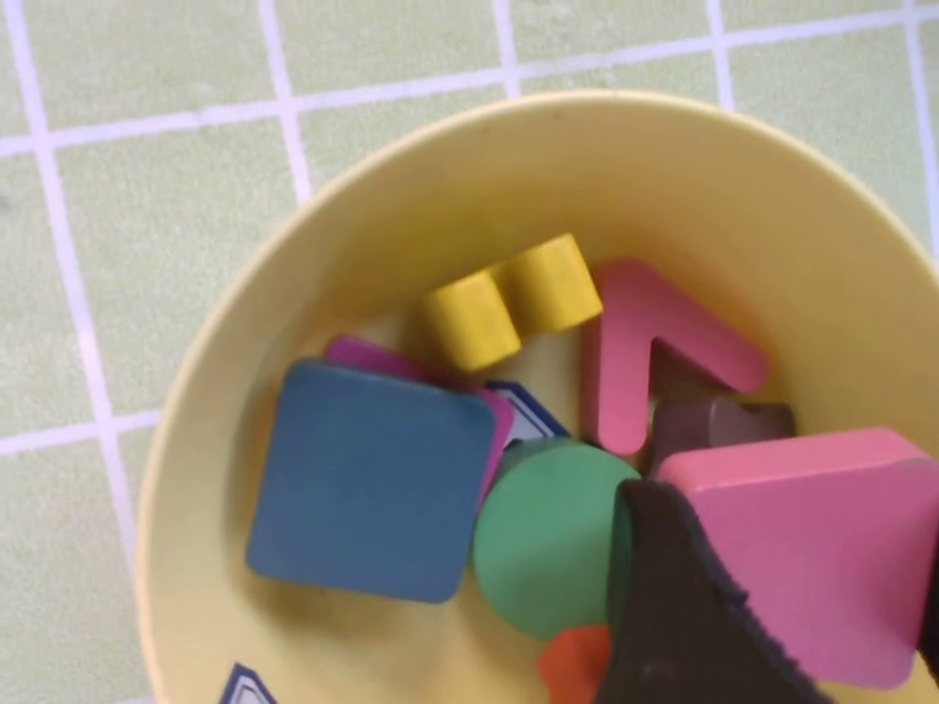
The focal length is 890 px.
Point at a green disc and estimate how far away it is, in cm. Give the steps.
Pixel: (543, 537)
Endpoints: (527, 633), (570, 439)
Span in the image = sqrt((570 - 527)**2 + (633 - 439)**2) = 199 px
Physical span ~ 3.2 cm
Distance from the camera = focal length * physical span / span in the image = 890 * 3.2 / 199 = 14.3 cm
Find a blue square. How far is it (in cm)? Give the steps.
Pixel: (368, 475)
Endpoints: (266, 462), (477, 506)
Span in the image = sqrt((477 - 266)**2 + (506 - 462)**2) = 216 px
Physical span ~ 3.1 cm
Distance from the camera = focal length * physical span / span in the image = 890 * 3.1 / 216 = 12.8 cm
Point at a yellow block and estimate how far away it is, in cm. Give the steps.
Pixel: (515, 301)
Endpoints: (530, 247), (565, 328)
Span in the image = sqrt((565 - 530)**2 + (328 - 247)**2) = 88 px
Physical span ~ 1.2 cm
Distance from the camera = focal length * physical span / span in the image = 890 * 1.2 / 88 = 12.1 cm
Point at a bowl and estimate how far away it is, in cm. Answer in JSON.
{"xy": [442, 191], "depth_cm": 12.3}
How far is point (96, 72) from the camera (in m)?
0.143
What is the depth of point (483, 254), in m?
0.145
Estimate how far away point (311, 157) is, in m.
0.150
